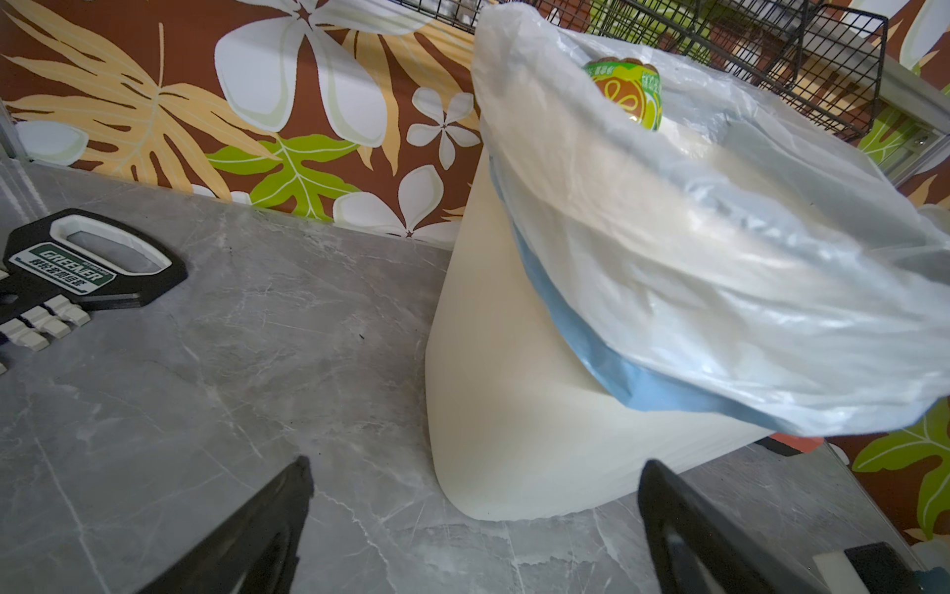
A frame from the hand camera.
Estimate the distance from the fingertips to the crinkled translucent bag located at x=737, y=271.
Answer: About 8.3 cm.
